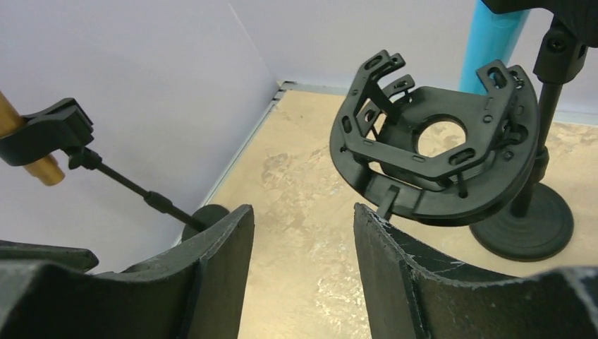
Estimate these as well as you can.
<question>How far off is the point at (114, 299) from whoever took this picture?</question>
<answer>1.6in</answer>
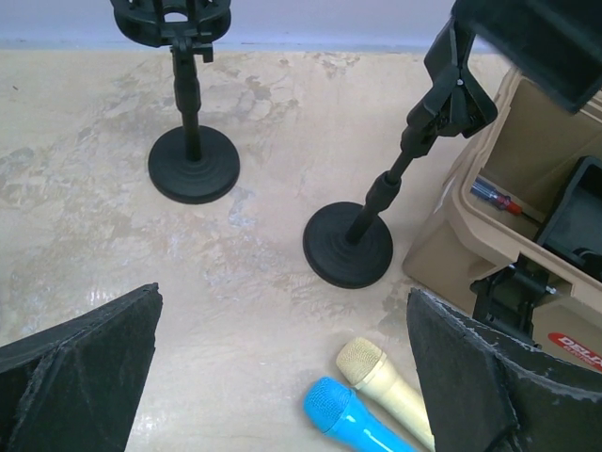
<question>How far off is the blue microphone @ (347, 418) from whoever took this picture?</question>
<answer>14.4in</answer>
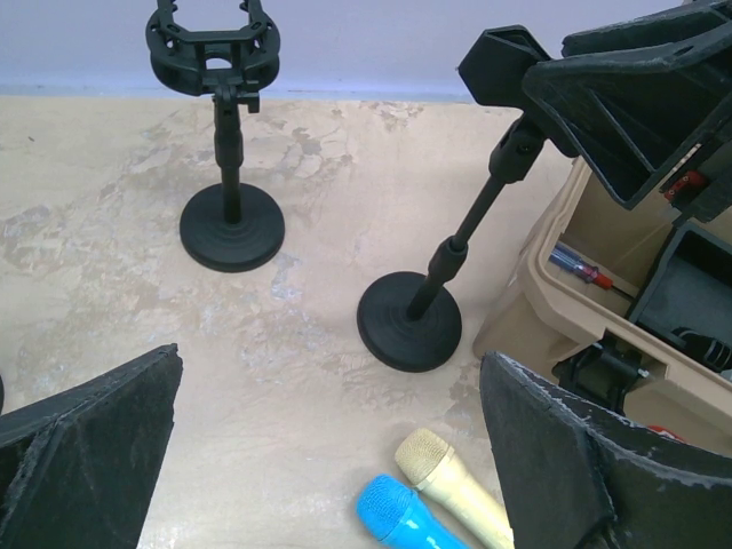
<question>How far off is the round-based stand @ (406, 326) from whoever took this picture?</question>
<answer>19.5in</answer>
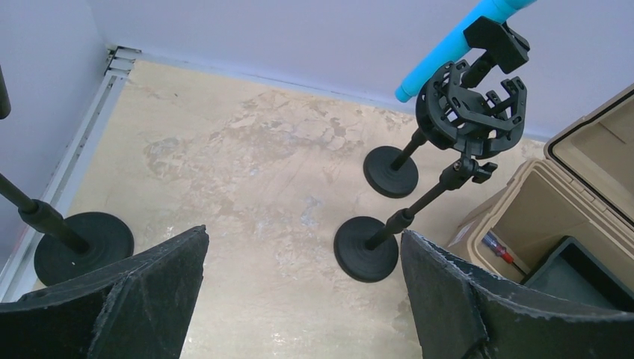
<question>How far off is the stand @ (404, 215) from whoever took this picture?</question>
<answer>16.1in</answer>
